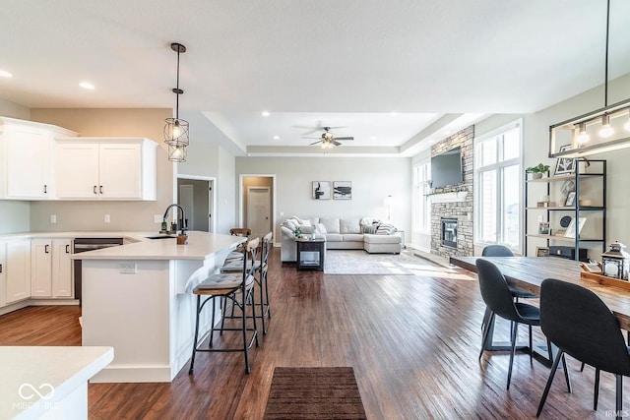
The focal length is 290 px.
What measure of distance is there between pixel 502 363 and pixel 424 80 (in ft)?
9.69

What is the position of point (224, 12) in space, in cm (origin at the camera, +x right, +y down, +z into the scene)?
(-68, -150, 221)

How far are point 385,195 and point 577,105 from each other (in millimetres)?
6140

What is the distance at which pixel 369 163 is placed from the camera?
32.2ft

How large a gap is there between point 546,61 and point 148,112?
195 inches

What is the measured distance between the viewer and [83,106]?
416cm

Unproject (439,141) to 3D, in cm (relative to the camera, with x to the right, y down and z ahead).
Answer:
(331, -183, 773)

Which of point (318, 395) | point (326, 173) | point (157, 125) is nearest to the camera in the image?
point (318, 395)

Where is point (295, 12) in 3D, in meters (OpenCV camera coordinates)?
(-0.15, -1.50, 2.21)

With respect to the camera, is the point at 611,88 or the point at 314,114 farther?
the point at 314,114

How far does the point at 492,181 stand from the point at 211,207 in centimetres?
647

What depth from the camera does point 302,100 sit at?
13.2 ft

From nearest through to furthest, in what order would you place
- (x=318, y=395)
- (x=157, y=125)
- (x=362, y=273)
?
1. (x=318, y=395)
2. (x=157, y=125)
3. (x=362, y=273)

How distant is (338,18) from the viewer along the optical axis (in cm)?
227

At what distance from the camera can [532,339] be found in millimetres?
2768

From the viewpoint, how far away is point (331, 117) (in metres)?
6.24

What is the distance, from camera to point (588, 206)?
3586 millimetres

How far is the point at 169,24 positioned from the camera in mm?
2338

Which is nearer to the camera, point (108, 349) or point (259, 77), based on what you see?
point (108, 349)

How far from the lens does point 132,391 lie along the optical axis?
209 cm

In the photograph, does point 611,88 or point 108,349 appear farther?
point 611,88

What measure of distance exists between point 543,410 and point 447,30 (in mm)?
2881

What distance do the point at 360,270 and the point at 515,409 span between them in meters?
4.09
